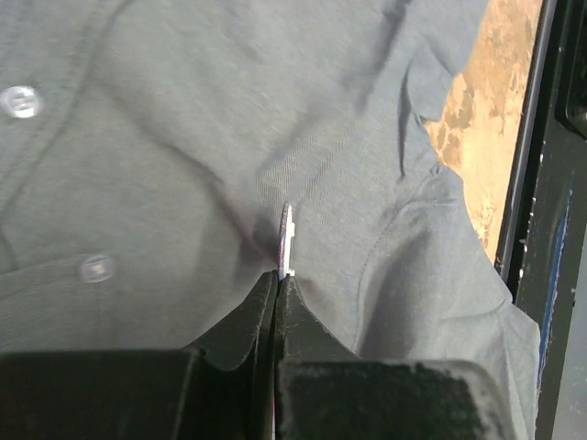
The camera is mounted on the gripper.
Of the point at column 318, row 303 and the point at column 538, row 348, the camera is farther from the point at column 538, row 348.
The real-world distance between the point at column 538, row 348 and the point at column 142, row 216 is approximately 35 centimetres.
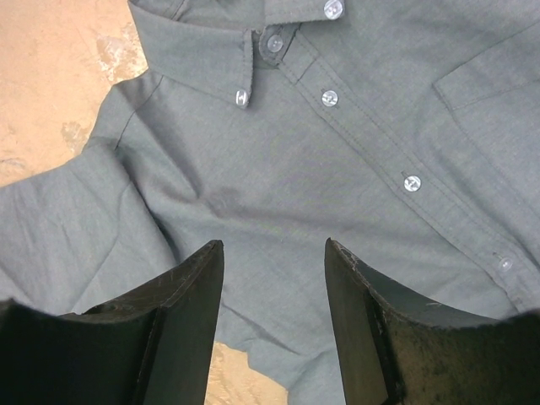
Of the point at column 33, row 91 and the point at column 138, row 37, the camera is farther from the point at column 33, row 91.
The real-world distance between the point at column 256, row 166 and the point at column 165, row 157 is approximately 8 centimetres.
